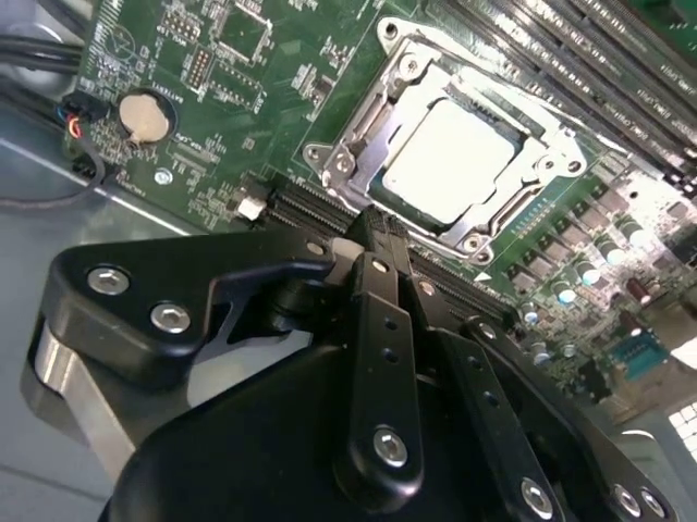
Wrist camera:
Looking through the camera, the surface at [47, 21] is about 17 cm away.
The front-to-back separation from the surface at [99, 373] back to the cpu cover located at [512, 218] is 12 cm.
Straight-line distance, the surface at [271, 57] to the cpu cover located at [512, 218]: 12 cm.
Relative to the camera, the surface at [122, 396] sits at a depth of 7 cm.
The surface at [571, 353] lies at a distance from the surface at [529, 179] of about 11 cm.
